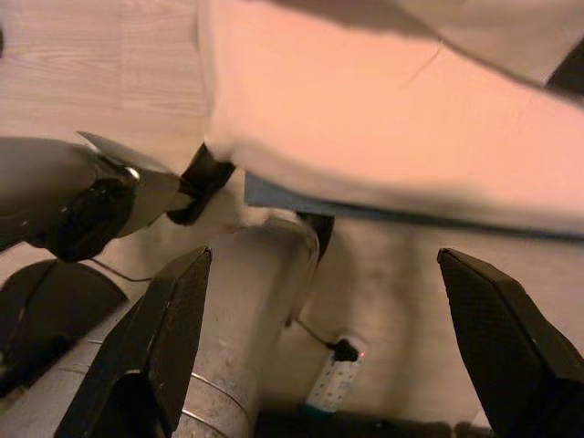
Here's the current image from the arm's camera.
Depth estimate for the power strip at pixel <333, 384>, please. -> approximately 0.67 metres
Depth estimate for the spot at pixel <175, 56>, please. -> approximately 0.58 metres
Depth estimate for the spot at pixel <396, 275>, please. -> approximately 0.63 metres
